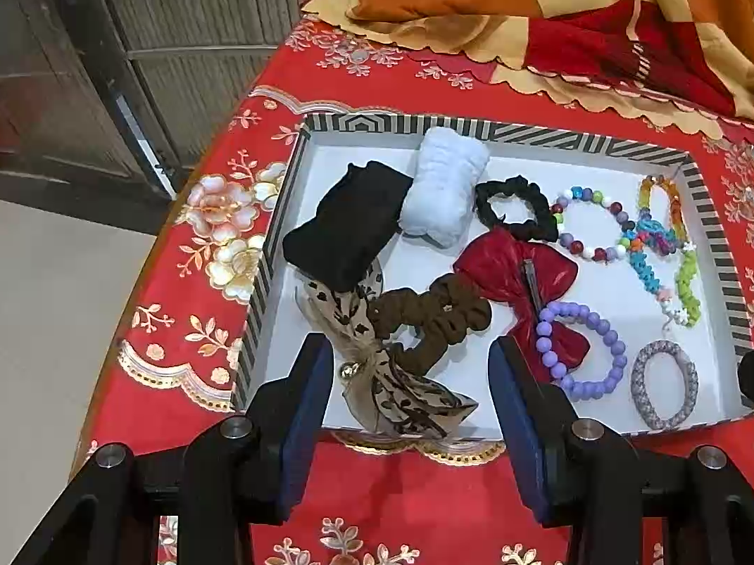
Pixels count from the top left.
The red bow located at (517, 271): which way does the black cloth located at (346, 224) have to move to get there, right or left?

Right.

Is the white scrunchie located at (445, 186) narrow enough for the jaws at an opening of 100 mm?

Yes.

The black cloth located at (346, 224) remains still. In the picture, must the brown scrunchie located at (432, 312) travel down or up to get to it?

Up.

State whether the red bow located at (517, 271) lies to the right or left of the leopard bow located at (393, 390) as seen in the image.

Right.

